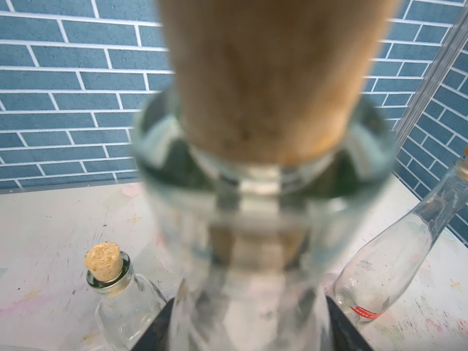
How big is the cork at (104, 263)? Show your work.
True span ≈ 2.7 cm
Opposite edges: (98, 244), (110, 280)
Span in the image = √((110 - 98)² + (280 - 244)²) = 38 px
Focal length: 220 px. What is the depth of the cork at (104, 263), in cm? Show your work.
Depth = focal length × true span / span in the image = 220 × 2.7 / 38 = 15.6 cm
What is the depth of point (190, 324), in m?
0.07
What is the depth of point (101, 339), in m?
0.35
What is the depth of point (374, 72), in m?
0.60
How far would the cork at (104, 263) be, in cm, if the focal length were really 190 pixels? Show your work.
Depth = focal length × true span / span in the image = 190 × 2.7 / 38 = 13.5 cm
